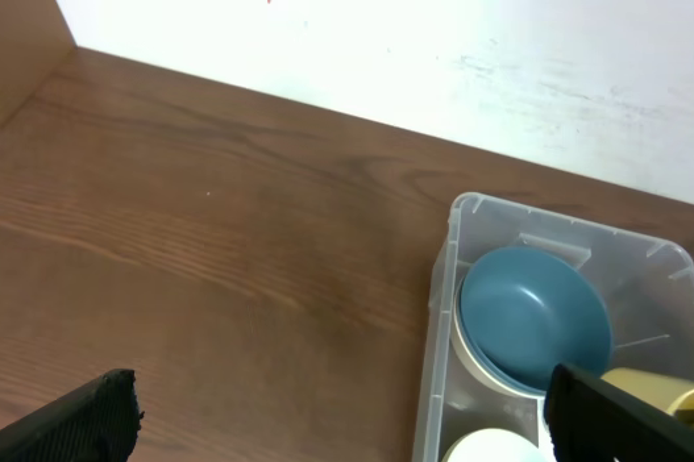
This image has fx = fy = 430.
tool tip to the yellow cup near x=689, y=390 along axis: 0.168 m
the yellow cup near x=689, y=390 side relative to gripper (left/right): right
